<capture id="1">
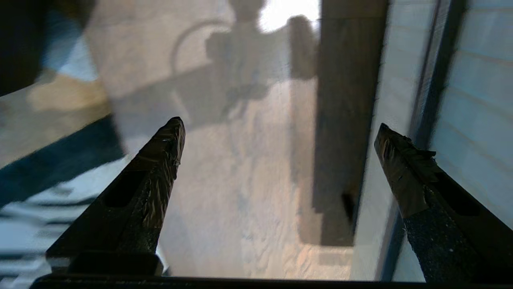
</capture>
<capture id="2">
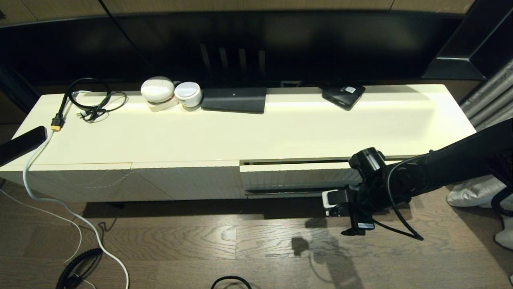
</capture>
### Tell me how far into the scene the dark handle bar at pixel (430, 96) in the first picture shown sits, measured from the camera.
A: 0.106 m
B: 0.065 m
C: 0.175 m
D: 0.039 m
C

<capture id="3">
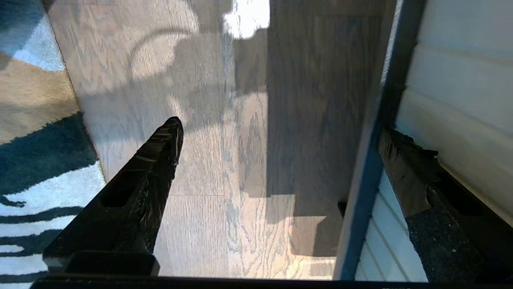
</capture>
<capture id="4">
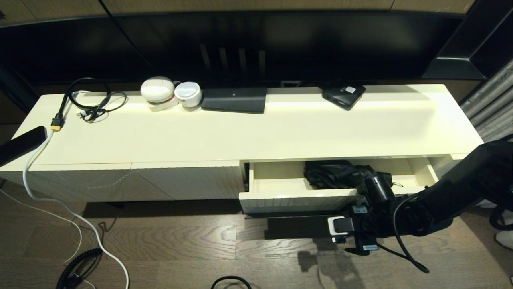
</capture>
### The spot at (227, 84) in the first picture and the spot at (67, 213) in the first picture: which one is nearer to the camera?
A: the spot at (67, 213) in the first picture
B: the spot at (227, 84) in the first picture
B

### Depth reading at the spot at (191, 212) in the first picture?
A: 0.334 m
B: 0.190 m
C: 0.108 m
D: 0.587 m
D

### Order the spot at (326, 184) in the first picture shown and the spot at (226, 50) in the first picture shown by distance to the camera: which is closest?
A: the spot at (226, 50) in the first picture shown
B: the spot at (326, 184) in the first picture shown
A

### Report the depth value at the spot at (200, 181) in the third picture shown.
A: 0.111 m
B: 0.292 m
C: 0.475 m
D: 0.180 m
C

